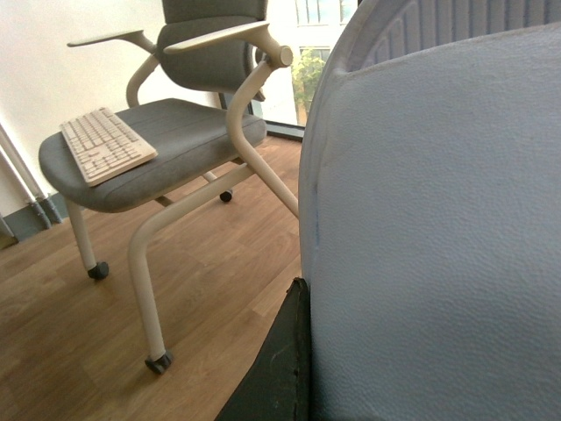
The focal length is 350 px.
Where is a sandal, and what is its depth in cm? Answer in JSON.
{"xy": [438, 228], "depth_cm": 6.3}
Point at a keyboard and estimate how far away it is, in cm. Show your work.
Position in the image: (106, 145)
Opposite edges: (74, 157), (131, 129)
Apparent span = sqrt((131 - 74)^2 + (157 - 129)^2) = 64 px
Real span ≈ 12.1 cm
Distance from the camera = focal length * real span / apparent span = 350 * 12.1 / 64 = 66.2 cm
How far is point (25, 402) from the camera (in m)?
0.72
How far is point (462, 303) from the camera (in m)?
0.06
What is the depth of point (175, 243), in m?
1.11
